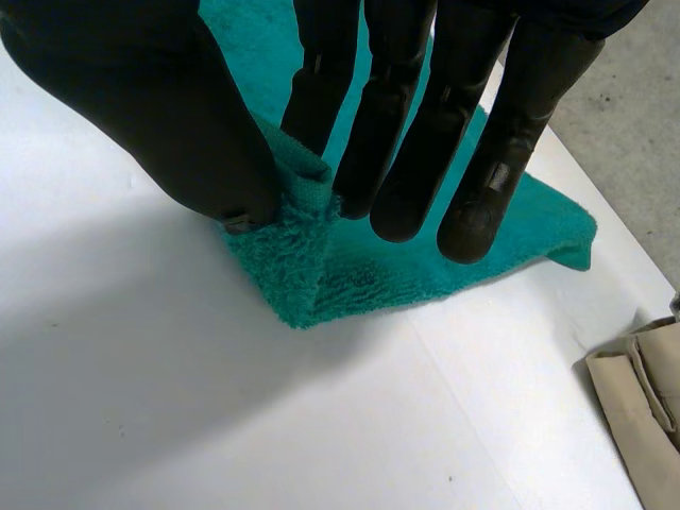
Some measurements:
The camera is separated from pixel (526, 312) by 281 mm.
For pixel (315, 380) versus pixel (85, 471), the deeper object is pixel (315, 380).
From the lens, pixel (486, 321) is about 248 mm away.
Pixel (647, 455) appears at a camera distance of 238 mm.
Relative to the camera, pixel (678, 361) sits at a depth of 235 mm.
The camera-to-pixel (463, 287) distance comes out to 252 mm.
